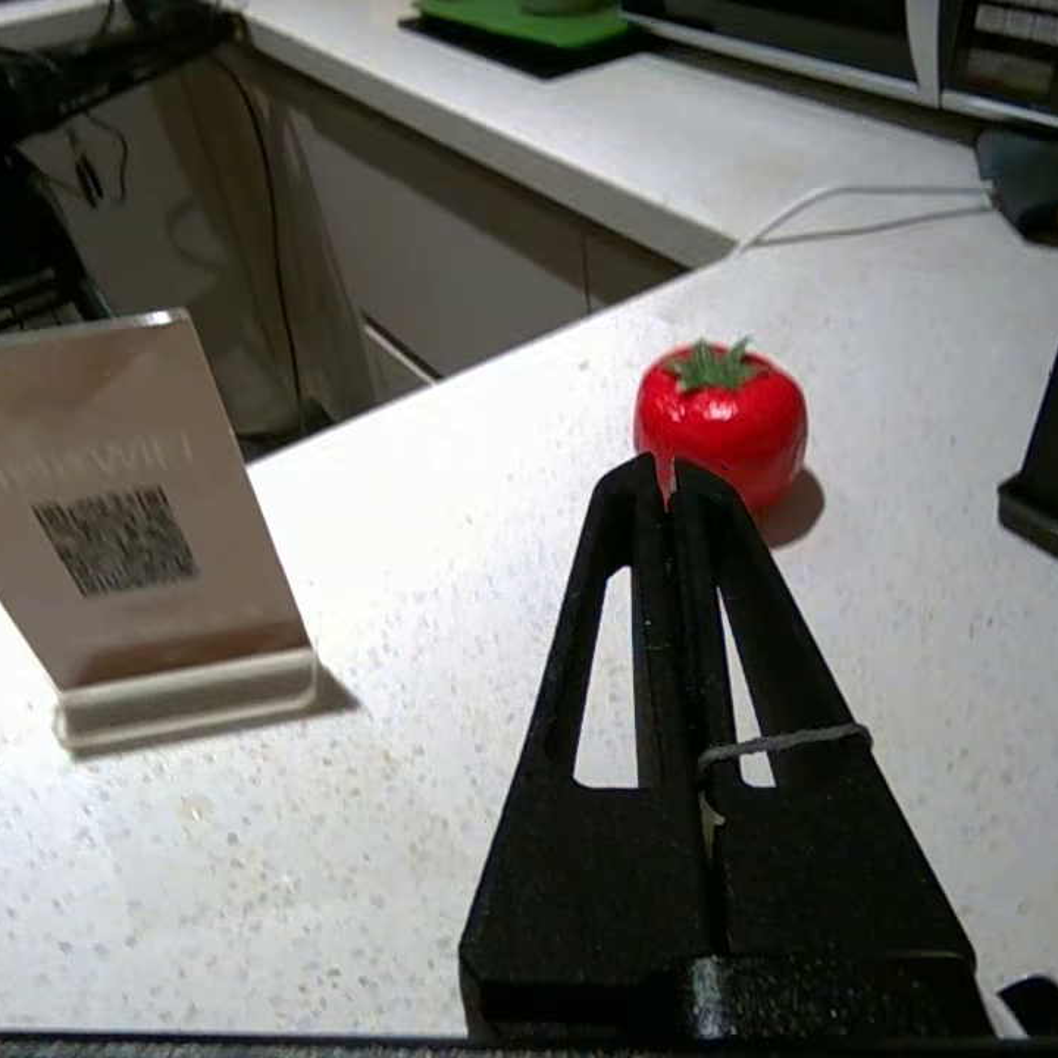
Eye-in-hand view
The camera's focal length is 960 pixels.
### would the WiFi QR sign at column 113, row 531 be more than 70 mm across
No

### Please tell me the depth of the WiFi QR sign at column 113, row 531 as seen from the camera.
That's 32.7 cm.

